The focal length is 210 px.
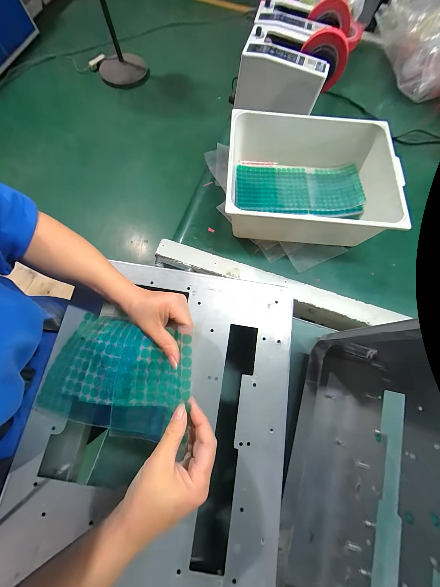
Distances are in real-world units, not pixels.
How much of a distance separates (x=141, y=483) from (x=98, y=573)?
0.061 m

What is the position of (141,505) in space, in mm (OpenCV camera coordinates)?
(-67, 179, 177)

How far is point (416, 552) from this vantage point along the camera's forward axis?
10.60 inches

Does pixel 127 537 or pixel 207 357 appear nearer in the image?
pixel 127 537

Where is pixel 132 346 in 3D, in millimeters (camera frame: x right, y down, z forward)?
(-109, 66, 262)

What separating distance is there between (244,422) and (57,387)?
24.8 centimetres

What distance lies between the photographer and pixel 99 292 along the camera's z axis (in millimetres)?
269

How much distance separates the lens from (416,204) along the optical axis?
558mm

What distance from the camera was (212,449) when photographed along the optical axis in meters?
0.210

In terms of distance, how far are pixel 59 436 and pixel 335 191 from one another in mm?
790

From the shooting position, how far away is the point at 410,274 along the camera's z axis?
0.503m

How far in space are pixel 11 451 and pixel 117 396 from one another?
0.547ft

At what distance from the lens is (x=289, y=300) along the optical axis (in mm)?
334

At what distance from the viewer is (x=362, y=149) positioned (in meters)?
0.519

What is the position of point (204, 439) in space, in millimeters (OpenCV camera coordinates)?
(-16, 149, 214)

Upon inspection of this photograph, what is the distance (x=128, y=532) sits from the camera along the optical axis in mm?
171

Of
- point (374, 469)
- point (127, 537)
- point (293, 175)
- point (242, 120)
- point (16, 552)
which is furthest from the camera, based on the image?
point (293, 175)

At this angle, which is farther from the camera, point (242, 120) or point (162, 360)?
point (242, 120)

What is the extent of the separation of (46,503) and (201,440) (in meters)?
0.230

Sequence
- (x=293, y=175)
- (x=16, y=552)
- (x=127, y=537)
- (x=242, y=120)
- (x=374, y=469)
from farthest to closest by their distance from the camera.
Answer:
1. (x=293, y=175)
2. (x=242, y=120)
3. (x=374, y=469)
4. (x=16, y=552)
5. (x=127, y=537)

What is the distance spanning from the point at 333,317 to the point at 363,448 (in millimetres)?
246

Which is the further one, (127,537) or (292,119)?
(292,119)

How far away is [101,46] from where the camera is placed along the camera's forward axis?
1.770 meters
